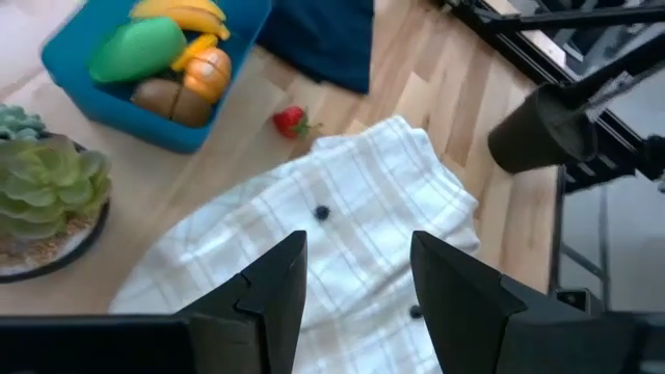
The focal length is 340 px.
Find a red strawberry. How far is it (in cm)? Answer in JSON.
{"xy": [292, 121], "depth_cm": 35.6}
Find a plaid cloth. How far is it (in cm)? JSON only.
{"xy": [372, 175], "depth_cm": 38.5}
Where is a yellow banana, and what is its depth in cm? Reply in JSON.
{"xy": [204, 42], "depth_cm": 35.7}
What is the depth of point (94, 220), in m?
0.220
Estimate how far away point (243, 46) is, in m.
0.391
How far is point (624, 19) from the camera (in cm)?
52.0
